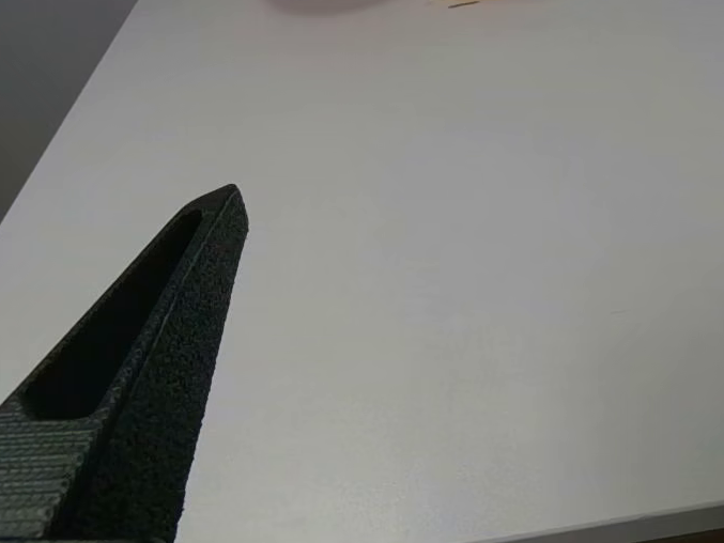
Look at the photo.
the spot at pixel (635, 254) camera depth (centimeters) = 27
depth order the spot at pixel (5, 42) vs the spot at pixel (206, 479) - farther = spot at pixel (5, 42)
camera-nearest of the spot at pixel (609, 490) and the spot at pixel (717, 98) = spot at pixel (609, 490)
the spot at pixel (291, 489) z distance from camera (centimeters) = 25
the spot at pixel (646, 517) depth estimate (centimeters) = 20
